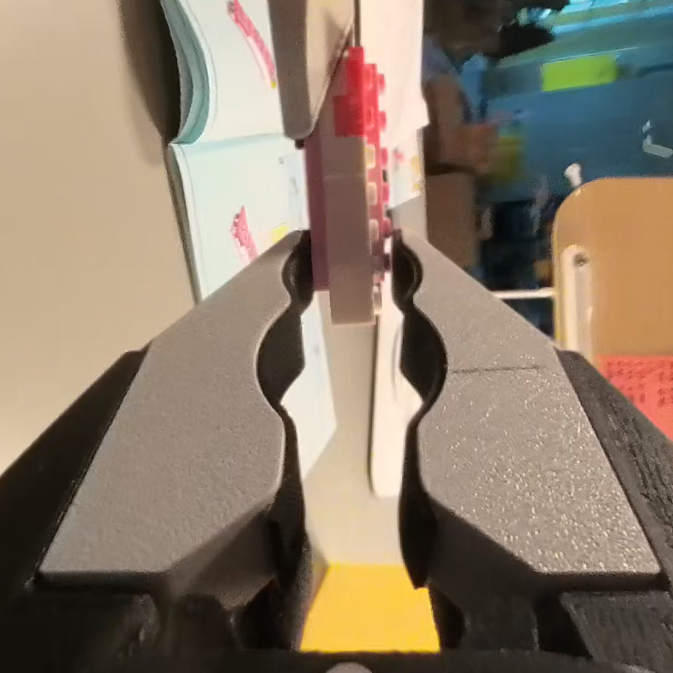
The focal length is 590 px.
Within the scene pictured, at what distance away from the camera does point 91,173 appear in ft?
0.654

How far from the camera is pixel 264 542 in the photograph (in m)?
0.073

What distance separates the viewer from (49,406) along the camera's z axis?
7.37 inches

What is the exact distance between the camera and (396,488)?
1.797ft

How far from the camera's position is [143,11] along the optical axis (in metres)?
0.221

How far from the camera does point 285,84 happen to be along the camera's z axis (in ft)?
0.363

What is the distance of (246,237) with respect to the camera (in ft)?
0.960

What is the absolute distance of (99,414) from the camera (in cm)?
8.6

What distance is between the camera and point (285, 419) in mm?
85
